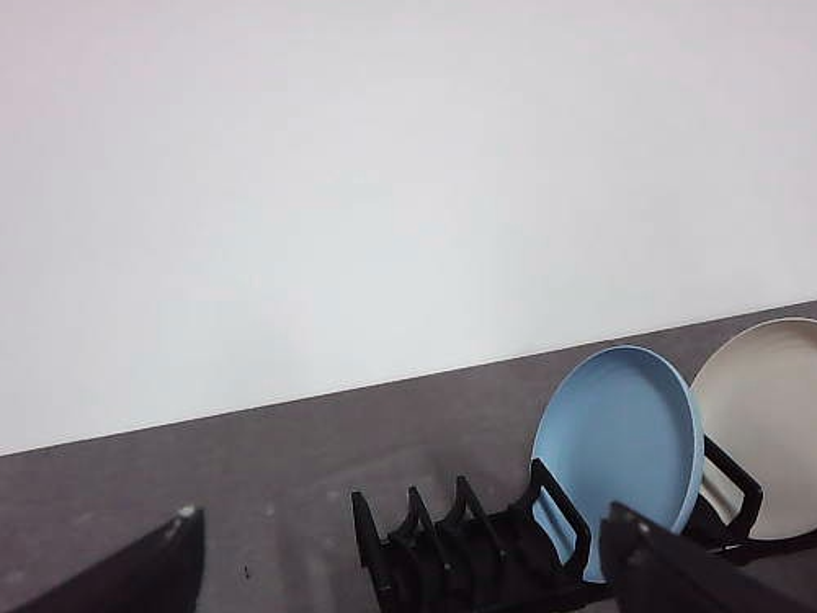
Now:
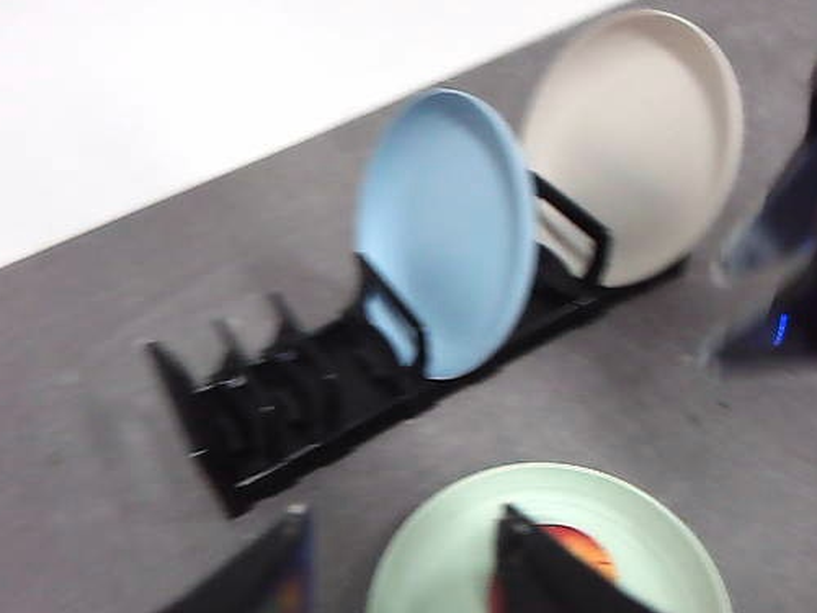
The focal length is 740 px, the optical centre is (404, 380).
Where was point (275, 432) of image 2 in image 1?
[439, 592]
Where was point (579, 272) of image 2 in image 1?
[725, 520]
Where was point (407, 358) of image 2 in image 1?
[562, 559]
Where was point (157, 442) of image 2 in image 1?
[333, 579]
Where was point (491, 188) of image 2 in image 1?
[664, 430]
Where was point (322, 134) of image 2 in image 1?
[504, 362]
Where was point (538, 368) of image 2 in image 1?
hidden
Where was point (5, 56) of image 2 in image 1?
[293, 262]
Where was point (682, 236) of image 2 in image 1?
out of view
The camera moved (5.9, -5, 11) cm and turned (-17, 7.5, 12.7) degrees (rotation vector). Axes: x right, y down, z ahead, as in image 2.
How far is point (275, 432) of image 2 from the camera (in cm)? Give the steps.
Match in image 1: (439, 592)
Lens distortion: small
With the camera's turn undone = (439, 592) rotated by (17, -7.5, -12.7) degrees = (363, 367)
Parallax in x = 363 − 275 = 88 px
Pixels from centre = 363 − 404 = -41 px
Depth = (focal length × move right − pixels from centre × move ahead) ÷ parallax = (740 × 5.9 − (-41) × 11) ÷ 88 = (4366 − (-451)) ÷ 88 = 4817 ÷ 88 = 54.7 cm
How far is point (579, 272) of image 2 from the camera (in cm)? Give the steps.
Match in image 1: (725, 520)
Lens distortion: small
With the camera's turn undone = (725, 520) rotated by (17, -7.5, -12.7) degrees = (614, 238)
Parallax in x = 614 − 579 = 35 px
Pixels from centre = 614 − 404 = 210 px
Depth = (focal length × move right − pixels from centre × move ahead) ÷ parallax = (740 × 5.9 − 210 × 11) ÷ 35 = (4366 − 2310) ÷ 35 = 2056 ÷ 35 = 58.7 cm
